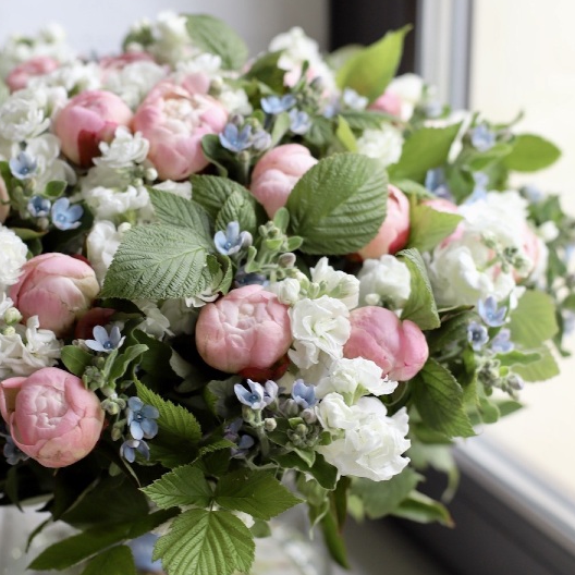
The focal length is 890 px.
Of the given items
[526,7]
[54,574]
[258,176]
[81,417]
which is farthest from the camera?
[526,7]

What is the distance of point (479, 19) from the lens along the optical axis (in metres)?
0.86

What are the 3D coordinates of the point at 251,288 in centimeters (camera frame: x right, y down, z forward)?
(-2, 0, 44)

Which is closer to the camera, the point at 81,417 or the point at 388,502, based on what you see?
the point at 81,417

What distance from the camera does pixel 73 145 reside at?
0.51 metres

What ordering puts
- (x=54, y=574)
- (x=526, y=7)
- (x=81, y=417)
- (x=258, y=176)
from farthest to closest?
(x=526, y=7)
(x=54, y=574)
(x=258, y=176)
(x=81, y=417)

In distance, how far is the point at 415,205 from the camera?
0.51 meters

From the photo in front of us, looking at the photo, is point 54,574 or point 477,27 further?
point 477,27

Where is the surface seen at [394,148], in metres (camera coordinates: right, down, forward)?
(0.07, -0.09, 0.55)

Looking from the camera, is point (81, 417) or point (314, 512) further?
point (314, 512)

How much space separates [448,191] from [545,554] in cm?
30

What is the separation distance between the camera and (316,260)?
50 centimetres

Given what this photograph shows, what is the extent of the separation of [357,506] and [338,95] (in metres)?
0.29

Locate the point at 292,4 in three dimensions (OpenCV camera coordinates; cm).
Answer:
(1, -31, 97)

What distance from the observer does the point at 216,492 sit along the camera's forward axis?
1.45ft

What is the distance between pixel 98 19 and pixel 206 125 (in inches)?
18.4

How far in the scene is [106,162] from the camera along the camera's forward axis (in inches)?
19.1

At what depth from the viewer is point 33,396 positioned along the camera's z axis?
406mm

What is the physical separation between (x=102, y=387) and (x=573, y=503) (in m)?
0.46

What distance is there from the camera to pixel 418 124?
645 millimetres

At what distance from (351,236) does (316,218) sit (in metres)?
0.02

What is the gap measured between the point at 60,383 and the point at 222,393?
8 centimetres

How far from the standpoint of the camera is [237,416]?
44cm
